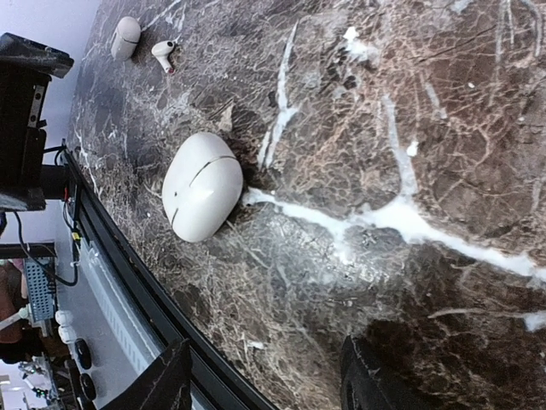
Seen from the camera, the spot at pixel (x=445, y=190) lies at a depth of 8.0 cm.
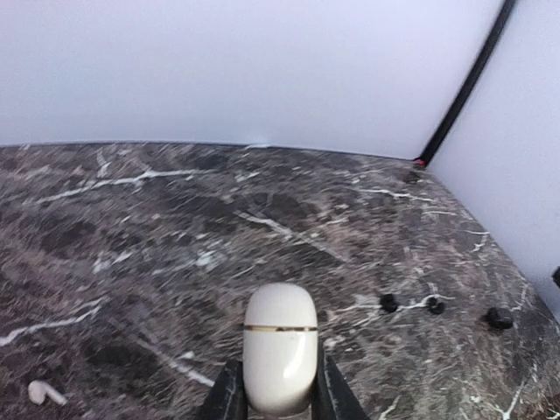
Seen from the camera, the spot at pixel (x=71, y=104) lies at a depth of 37.6 cm.
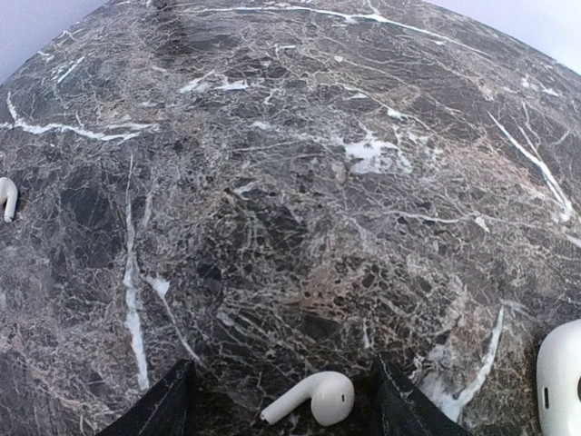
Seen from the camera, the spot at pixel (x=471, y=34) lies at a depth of 21.2 cm.
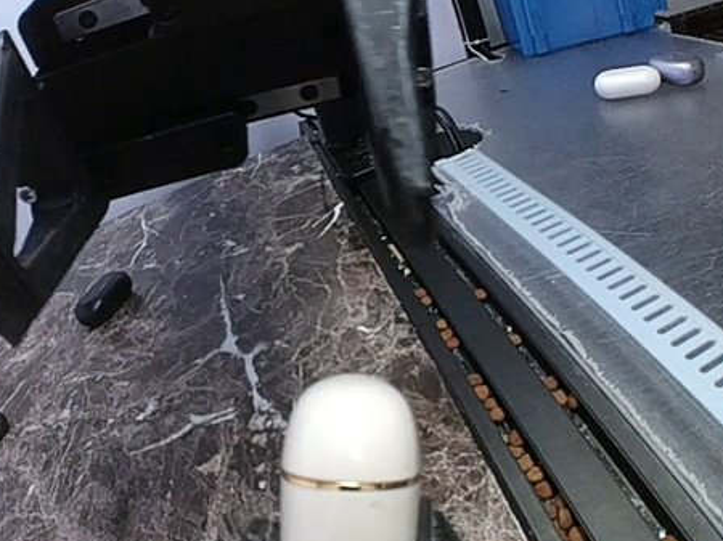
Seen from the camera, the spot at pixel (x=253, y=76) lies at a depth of 15.5 cm.
